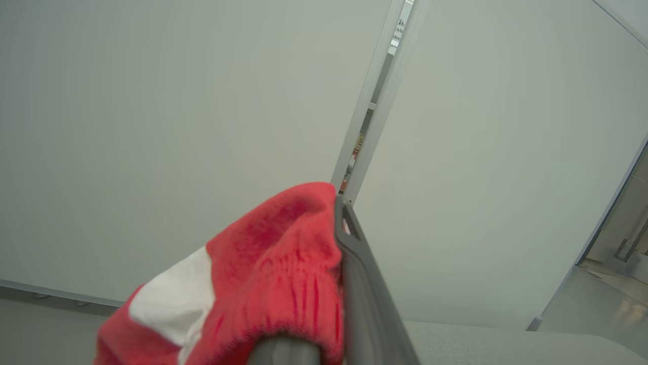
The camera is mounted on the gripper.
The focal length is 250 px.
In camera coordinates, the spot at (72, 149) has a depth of 52 centimeters.
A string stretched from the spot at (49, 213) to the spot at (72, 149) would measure 17 centimeters.
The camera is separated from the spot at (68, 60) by 48 centimeters.
